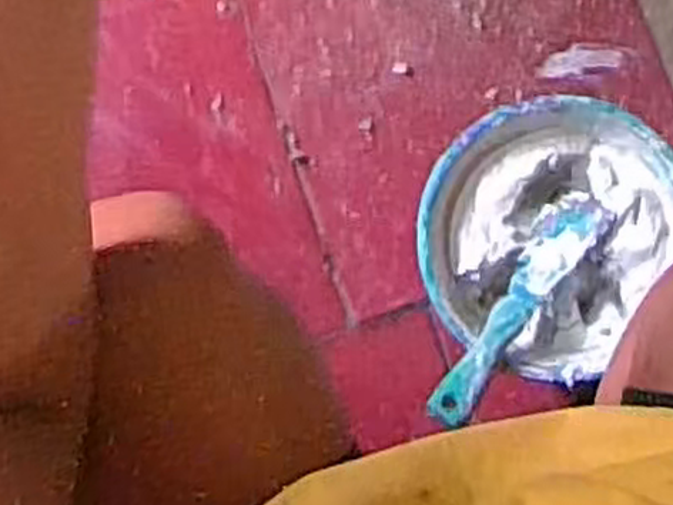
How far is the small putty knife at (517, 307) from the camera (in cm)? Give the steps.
Opposite edges: (593, 197), (431, 417)
Actual size parallel to the image plane ≈ 19.3 cm
Apparent size = √((593 − 431)² + (417 − 197)²) = 273 px
Focal length ≈ 1070 px
Distance = focal length × actual size ÷ apparent size = 1070 × 19.3 ÷ 273 = 75.6 cm
